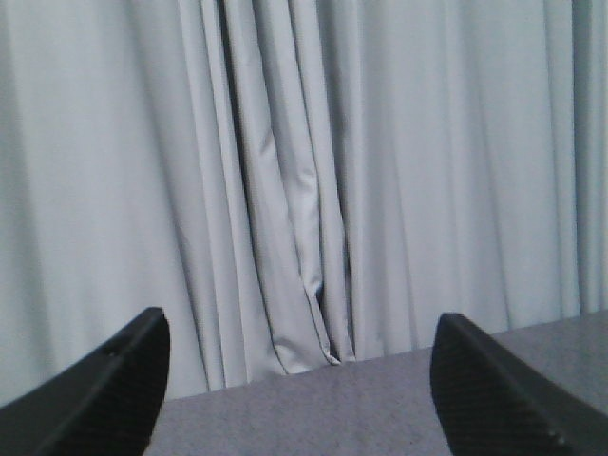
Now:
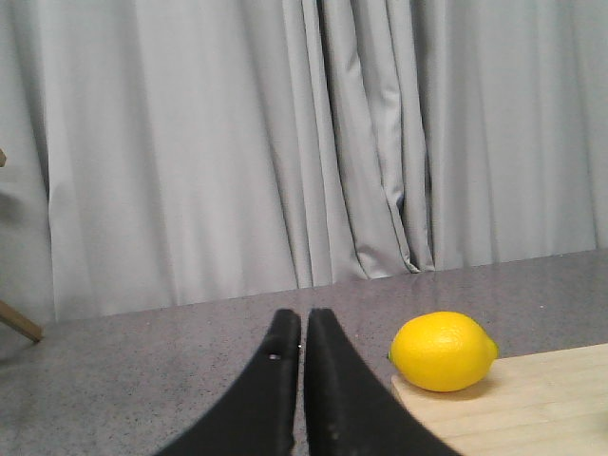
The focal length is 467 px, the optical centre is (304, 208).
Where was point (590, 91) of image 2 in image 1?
[499, 174]
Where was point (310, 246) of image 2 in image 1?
[221, 342]
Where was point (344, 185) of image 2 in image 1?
[260, 273]
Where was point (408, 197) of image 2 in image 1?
[326, 286]
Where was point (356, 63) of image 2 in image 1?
[271, 145]
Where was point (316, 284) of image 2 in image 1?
[229, 385]
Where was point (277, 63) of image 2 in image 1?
[185, 142]
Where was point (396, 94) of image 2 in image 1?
[313, 178]
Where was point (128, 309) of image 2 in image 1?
hidden
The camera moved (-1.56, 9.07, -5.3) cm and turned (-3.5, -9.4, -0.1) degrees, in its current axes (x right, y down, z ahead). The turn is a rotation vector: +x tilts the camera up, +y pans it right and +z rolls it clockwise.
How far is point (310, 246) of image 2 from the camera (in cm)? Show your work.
Same point in image 1: (221, 342)
Lens distortion: small
With the camera's turn undone = (221, 342) rotated by (3.5, 9.4, 0.1) degrees = (299, 310)
Disparity in y = 310 - 246 = 64 px
Pixels from centre = 310 - 208 = 102 px
Depth = (focal length * move down - pixels from centre * move ahead) / disparity = (467 * 9.07 - 102 * (-5.3)) / 64 = (4235.69 - (-540.6)) / 64 = 4776.29 / 64 = 74.6 cm
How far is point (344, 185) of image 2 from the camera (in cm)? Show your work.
Same point in image 1: (260, 273)
Lens distortion: small
With the camera's turn undone = (260, 273) rotated by (3.5, 9.4, 0.1) degrees = (337, 244)
Disparity in y = 244 - 185 = 59 px
Pixels from centre = 244 - 208 = 36 px
Depth = (focal length * move down - pixels from centre * move ahead) / disparity = (467 * 9.07 - 36 * (-5.3)) / 59 = (4235.69 - (-190.8)) / 59 = 4426.49 / 59 = 75.0 cm
